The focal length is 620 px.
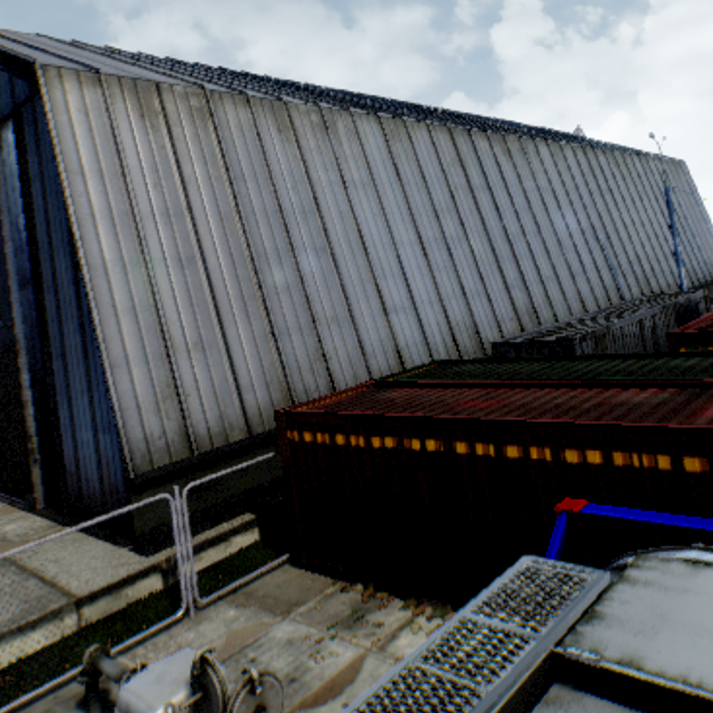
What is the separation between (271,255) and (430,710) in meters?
14.8

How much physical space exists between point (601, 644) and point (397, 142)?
2096cm

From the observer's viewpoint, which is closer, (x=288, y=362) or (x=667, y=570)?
(x=667, y=570)

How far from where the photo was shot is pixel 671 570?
169 inches

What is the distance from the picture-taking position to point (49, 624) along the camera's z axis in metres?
11.8

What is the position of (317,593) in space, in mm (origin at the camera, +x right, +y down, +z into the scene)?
(-620, 3972, 11722)

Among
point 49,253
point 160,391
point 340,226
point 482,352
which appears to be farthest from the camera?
point 482,352

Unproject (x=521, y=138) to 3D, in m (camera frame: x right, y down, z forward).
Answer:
(8.22, -10.85, 29.04)

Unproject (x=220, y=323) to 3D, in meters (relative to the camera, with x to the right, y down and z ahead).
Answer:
(-3.32, -0.93, 15.71)

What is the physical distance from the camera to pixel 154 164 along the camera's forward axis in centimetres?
1550

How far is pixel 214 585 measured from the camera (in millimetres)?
12997

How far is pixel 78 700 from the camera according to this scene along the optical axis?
32.7ft

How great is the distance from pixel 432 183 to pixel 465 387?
1306 centimetres

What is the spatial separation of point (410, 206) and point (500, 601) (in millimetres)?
18694

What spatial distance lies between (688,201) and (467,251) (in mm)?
30497

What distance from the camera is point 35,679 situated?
10080 millimetres

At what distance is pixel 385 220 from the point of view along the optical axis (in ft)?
67.9

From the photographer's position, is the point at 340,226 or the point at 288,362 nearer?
the point at 288,362

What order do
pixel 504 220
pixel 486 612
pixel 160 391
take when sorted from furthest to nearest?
pixel 504 220 > pixel 160 391 > pixel 486 612

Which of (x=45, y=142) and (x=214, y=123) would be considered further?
(x=214, y=123)

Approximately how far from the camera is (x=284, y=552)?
13903 mm

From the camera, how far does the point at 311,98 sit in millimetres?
22133

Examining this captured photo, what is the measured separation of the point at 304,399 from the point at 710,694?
14.0 metres
